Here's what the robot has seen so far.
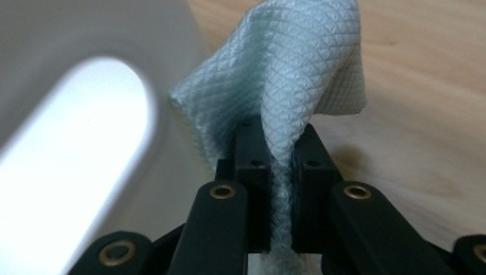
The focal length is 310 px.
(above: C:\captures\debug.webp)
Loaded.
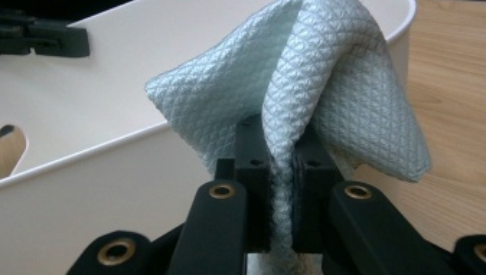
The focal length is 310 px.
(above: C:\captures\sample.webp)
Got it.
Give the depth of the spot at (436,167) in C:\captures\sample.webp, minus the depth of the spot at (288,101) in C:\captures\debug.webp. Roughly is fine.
14 centimetres
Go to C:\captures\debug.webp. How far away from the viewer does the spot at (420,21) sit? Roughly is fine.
18 centimetres
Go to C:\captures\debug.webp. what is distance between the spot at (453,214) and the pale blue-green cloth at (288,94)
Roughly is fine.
9 centimetres
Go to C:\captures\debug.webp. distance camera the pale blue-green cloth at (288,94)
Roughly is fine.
9 centimetres
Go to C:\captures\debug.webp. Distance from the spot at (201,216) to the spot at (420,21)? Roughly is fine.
18 centimetres
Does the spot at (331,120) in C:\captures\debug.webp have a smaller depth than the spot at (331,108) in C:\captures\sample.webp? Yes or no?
No
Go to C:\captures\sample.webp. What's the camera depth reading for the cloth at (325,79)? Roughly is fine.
9 centimetres
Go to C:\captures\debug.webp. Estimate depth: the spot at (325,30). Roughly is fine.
9 centimetres
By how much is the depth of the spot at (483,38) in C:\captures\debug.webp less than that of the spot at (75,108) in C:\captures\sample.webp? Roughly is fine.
11 centimetres
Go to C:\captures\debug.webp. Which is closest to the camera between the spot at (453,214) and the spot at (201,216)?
The spot at (201,216)
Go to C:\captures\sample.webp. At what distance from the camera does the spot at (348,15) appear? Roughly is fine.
8 centimetres
